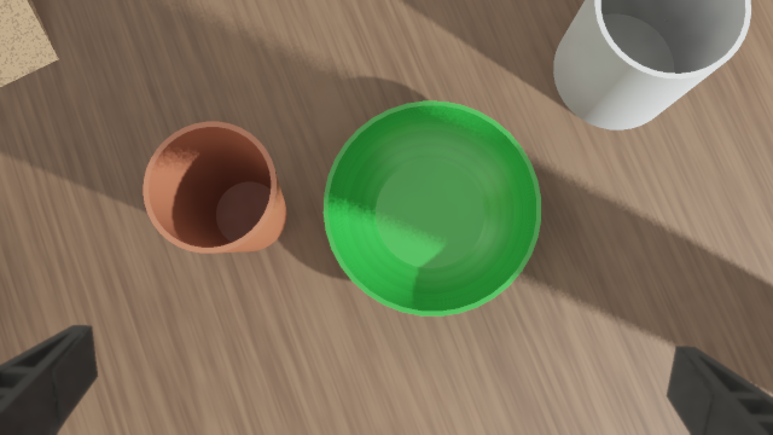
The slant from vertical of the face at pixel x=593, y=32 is 0 degrees.
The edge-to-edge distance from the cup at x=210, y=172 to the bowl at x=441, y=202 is 1.0 in.
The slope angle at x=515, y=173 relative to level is 56 degrees.
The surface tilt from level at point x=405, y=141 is 42 degrees.
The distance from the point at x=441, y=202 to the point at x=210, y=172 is 5.9 in.
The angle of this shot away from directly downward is 8 degrees.
